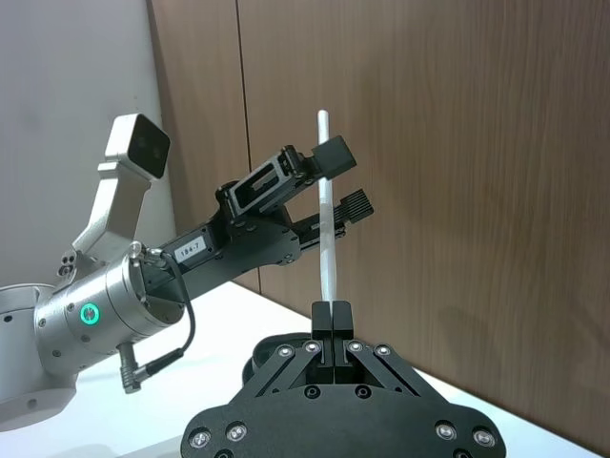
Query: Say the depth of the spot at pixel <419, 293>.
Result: Approximately 16.7 in.
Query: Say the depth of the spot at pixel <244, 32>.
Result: Approximately 22.2 in.
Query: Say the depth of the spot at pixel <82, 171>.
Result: Approximately 30.4 in.
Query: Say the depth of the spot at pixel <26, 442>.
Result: Approximately 14.9 in.
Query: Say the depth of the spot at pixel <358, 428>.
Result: Approximately 3.9 in.
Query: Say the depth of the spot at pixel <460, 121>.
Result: Approximately 13.7 in.
